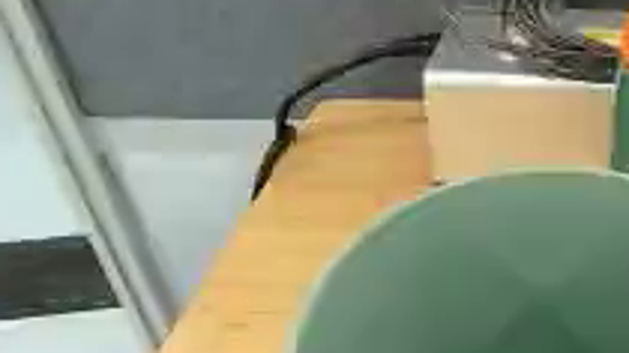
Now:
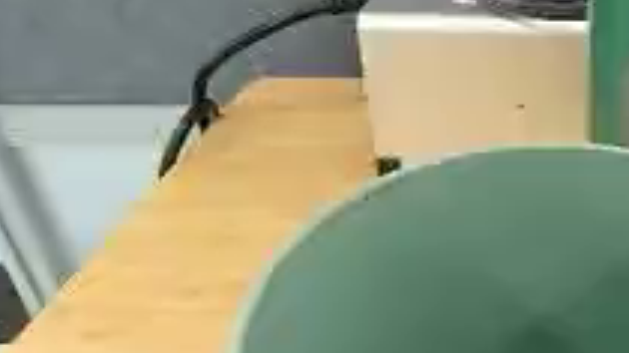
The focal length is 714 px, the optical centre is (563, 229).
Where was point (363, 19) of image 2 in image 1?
[428, 74]
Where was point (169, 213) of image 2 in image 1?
[270, 227]
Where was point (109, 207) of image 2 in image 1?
[187, 204]
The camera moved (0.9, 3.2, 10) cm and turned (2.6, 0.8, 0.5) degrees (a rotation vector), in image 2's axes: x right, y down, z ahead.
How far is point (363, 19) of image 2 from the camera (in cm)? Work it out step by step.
Same point in image 1: (428, 74)
Lens distortion: small
With the camera's turn undone = (428, 74) rotated by (-2.6, -0.8, -0.5) degrees = (418, 108)
Disparity in y = 108 - 19 = 89 px
Pixels from centre = 108 - 229 = -121 px
Depth = (focal length * move down - pixels from centre * move ahead) / disparity = (714 * 3.2 - (-121) * 10) / 89 = (2284.8 - (-1210)) / 89 = 3494.8 / 89 = 39.3 cm
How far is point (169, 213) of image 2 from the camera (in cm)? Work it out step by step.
Same point in image 1: (270, 227)
Lens distortion: small
With the camera's turn undone = (270, 227) rotated by (-2.6, -0.8, -0.5) degrees = (258, 262)
Disparity in x = 258 - 169 = 89 px
Pixels from centre = 258 - 563 = -305 px
Depth = (focal length * move right - pixels from centre * move ahead) / disparity = (714 * 0.9 - (-305) * 10) / 89 = (642.6 - (-3050)) / 89 = 3692.6 / 89 = 41.5 cm
